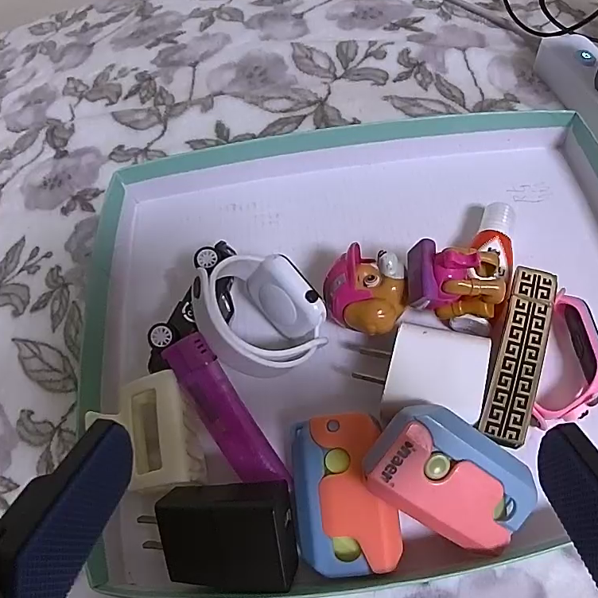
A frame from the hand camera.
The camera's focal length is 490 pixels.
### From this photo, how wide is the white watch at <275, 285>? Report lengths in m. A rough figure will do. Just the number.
0.05

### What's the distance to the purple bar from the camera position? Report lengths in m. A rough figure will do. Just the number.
0.20

